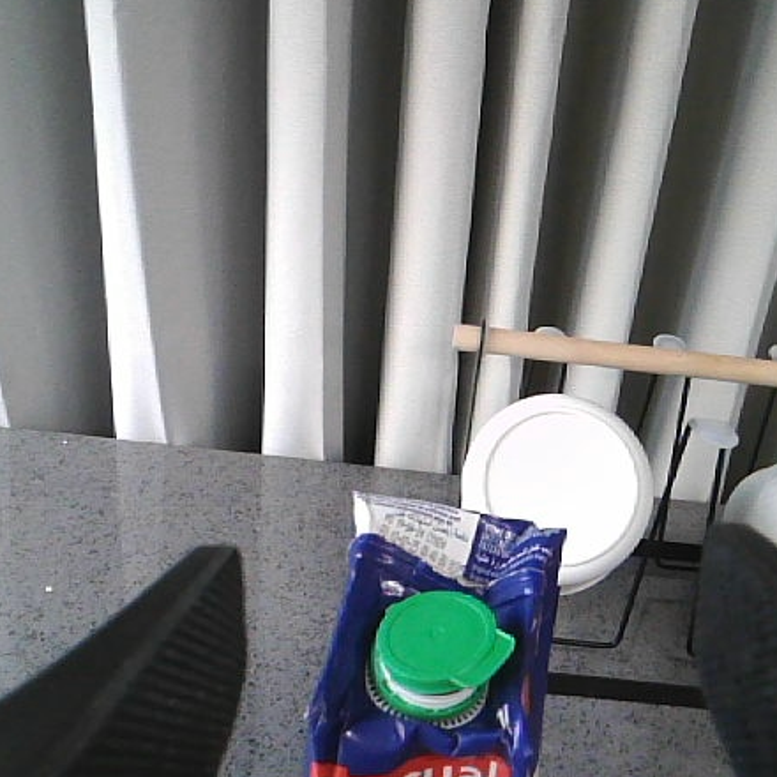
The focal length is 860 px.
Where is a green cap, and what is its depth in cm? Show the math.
Location: (442, 645)
Edge pixels: (373, 654), (509, 654)
Size in pixels = 509 - 373 = 136 px
Real size ≈ 3.4 cm
Depth = focal length * real size / size in pixels = 860 * 3.4 / 136 = 21.5 cm
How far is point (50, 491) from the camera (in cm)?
57.6
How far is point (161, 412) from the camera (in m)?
0.62
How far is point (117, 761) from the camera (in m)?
0.07
